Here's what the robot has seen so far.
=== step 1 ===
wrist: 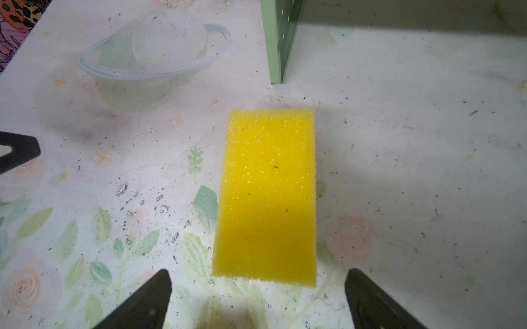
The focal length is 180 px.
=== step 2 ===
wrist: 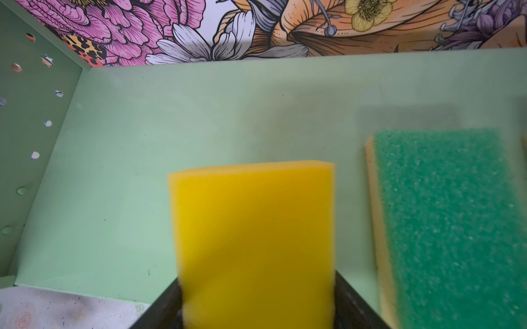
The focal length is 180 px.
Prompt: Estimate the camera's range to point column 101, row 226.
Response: 14.8 cm

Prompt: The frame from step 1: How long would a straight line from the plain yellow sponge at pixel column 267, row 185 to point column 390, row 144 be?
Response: 16.9 cm

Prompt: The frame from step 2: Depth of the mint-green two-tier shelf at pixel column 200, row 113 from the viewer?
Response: 16.3 cm

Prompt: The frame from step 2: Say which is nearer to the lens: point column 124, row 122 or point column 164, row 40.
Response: point column 124, row 122

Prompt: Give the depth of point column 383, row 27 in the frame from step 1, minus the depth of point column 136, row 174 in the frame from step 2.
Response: 9.3 cm

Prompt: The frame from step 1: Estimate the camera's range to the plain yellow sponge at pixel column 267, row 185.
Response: 12.8 cm

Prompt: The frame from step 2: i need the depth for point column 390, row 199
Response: 10.8 cm

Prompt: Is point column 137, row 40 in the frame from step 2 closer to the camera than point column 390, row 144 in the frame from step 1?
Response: no

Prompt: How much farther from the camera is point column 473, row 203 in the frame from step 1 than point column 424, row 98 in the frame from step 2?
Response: 4.2 cm

